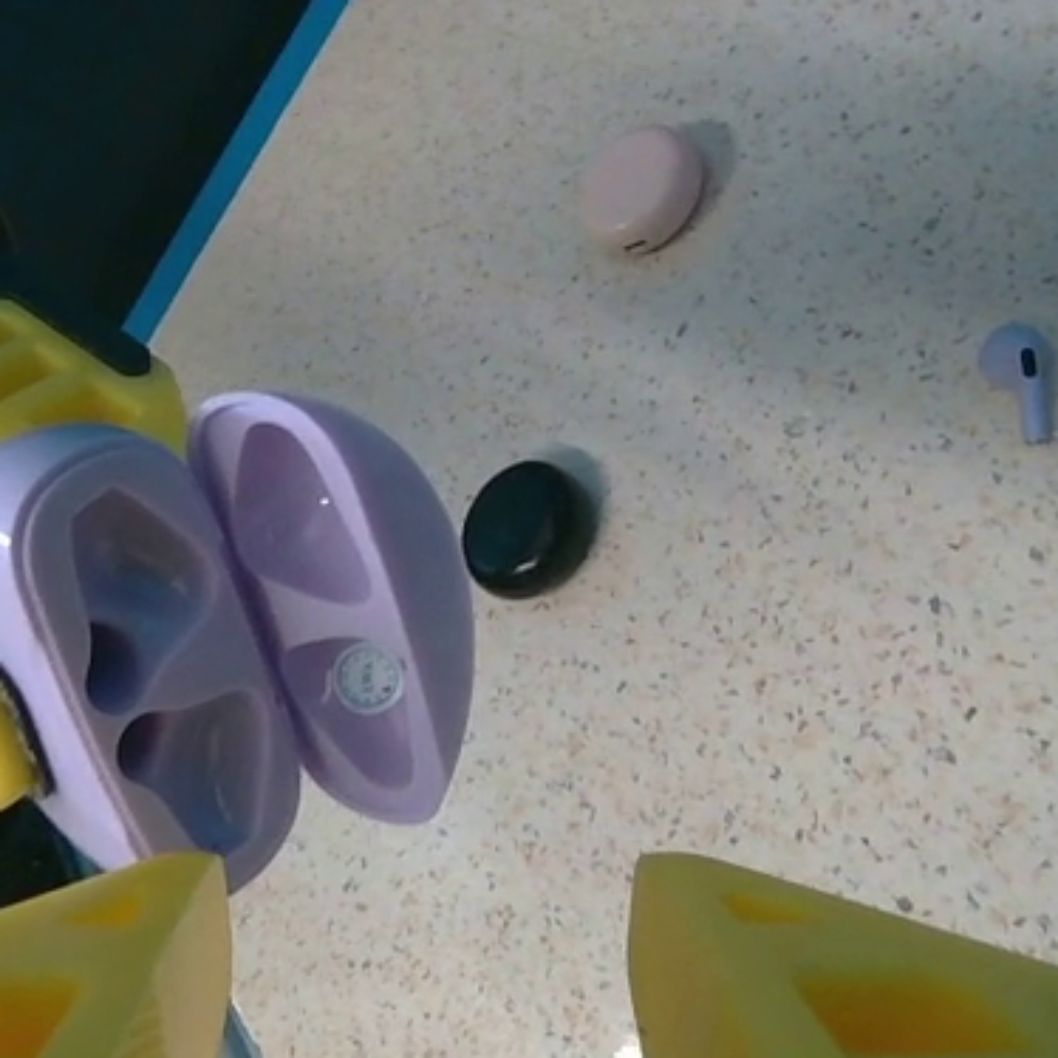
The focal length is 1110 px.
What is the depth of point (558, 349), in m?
0.42
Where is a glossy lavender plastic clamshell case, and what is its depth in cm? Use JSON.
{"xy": [213, 657], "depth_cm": 10.5}
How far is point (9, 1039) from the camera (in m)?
0.07
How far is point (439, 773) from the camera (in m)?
0.11
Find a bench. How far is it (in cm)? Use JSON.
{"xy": [974, 60], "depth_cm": 33.6}
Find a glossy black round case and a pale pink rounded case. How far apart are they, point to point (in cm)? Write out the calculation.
Glossy black round case: at (527, 527), depth ≈ 37.1 cm
Pale pink rounded case: at (649, 188), depth ≈ 39.2 cm
Gap across the image ≈ 12.8 cm
Depth gap = 39.2 - 37.1 = 2.1 cm
Total distance = √(gap across the image² + depth gap²) = √(12.8² + 2.1²) = 13.0 cm
